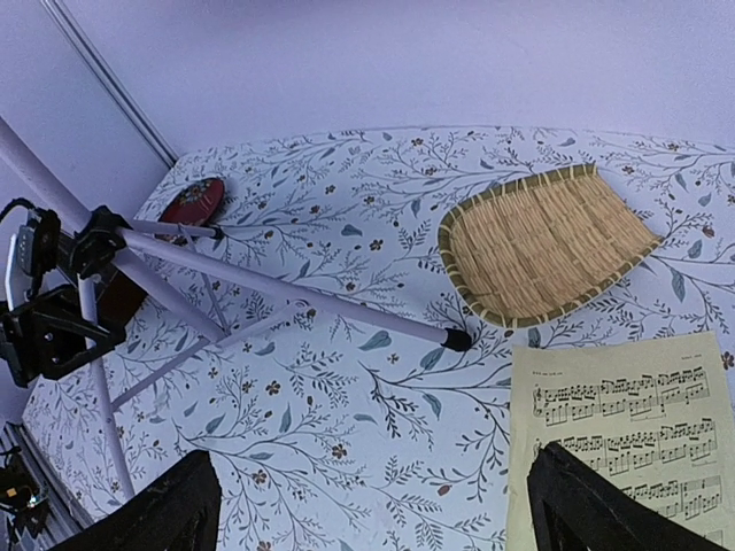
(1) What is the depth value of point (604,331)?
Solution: 30.9cm
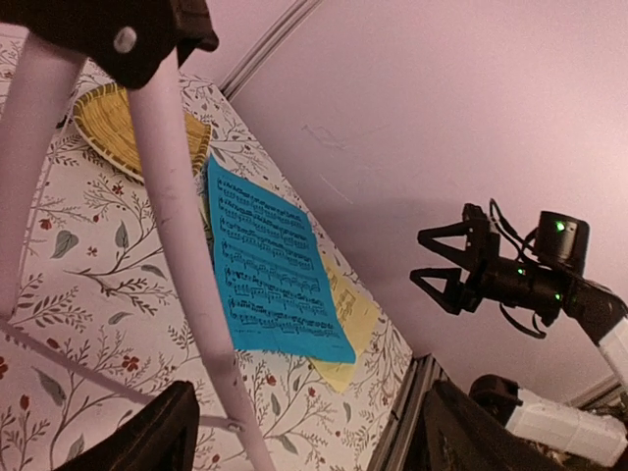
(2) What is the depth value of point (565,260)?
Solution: 31.4cm
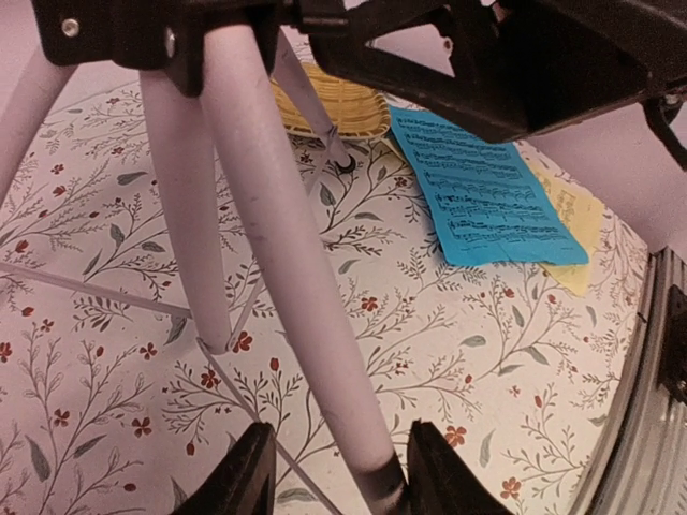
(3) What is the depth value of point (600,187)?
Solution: 52.5cm
